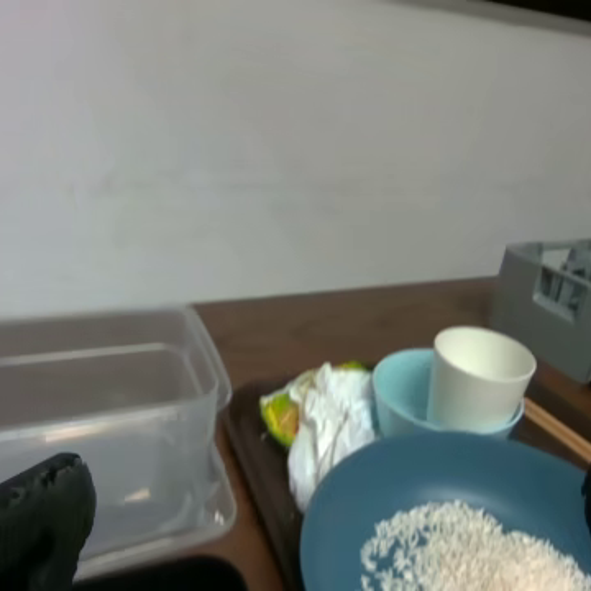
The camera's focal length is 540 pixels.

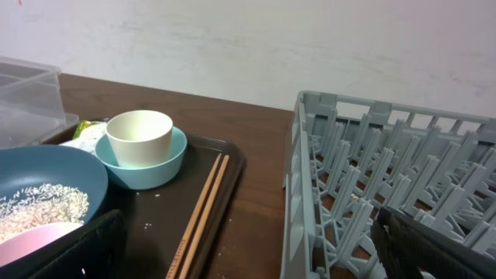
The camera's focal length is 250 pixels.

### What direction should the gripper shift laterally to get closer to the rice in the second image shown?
Left.

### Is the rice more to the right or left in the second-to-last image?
Right.

